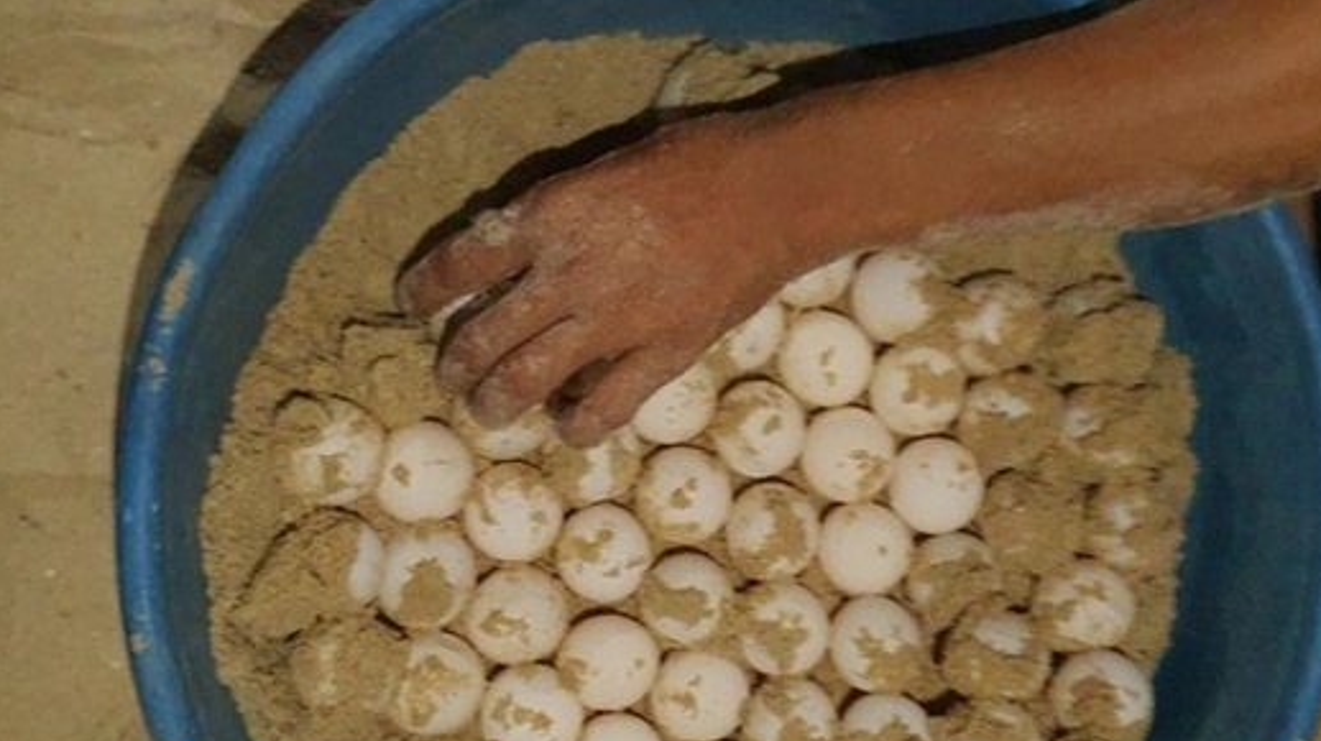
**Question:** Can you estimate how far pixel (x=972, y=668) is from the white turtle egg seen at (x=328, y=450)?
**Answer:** 10.4in

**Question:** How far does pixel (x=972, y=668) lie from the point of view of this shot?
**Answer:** 39.2in

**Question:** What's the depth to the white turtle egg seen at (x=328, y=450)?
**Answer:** 37.9in

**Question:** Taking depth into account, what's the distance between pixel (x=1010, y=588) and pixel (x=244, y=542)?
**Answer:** 11.9in

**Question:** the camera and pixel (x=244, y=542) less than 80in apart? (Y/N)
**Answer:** Y

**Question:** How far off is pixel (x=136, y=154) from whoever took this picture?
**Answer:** 42.7in

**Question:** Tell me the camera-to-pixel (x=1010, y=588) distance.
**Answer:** 40.2in

